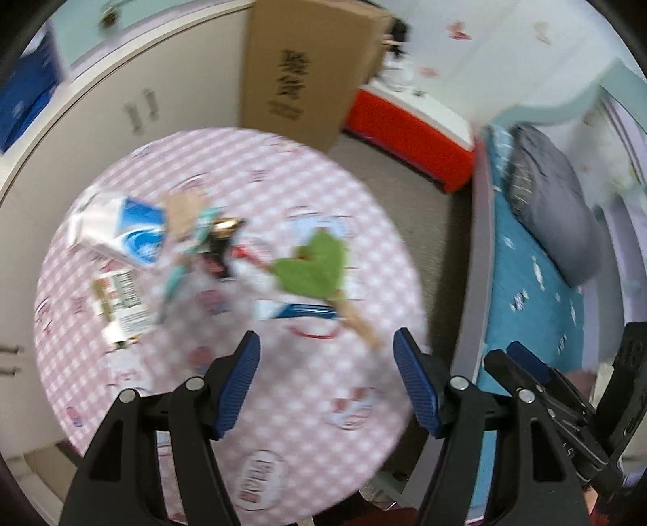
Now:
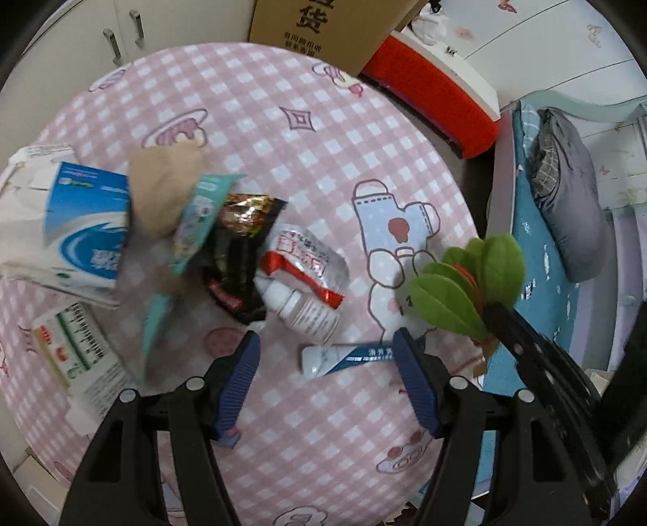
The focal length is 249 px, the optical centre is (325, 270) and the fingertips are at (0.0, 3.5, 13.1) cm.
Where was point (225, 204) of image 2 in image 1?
[215, 222]
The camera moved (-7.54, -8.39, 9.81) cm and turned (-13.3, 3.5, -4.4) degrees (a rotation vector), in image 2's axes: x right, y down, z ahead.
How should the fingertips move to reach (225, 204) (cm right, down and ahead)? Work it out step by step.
In image 1: (215, 222)
Lens distortion: small
With the camera's turn undone = (215, 222) rotated by (13.3, -3.5, 4.4) degrees = (193, 145)
Parallax in y = 145 - 204 = -59 px
Pixels from centre = 145 - 270 = -125 px
Depth = (focal length · move down - pixels from centre · move ahead) / parallax = (249 · (-8.39) - (-125) · 9.81) / (-59) = (-2089.11 - (-1226.25)) / (-59) = -862.86 / (-59) = 14.6 cm
Right of the camera ≈ -6.4 cm
Down from the camera ≈ -4.2 cm
Offset = (right, down, depth) - fingertips = (-6.4, -4.2, 14.6) - (0.0, 3.5, 13.1) = (-6.4, -7.7, 1.5) cm
Between the fingers? no
